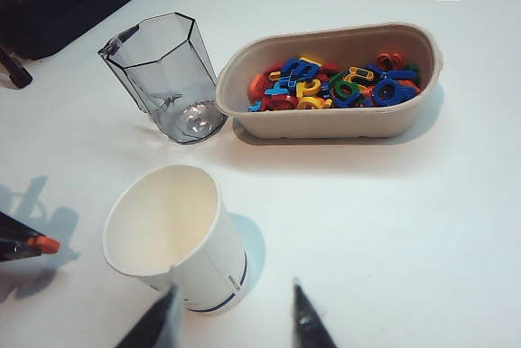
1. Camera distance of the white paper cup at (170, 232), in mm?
about 280mm
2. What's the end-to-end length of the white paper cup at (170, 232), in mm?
about 94mm
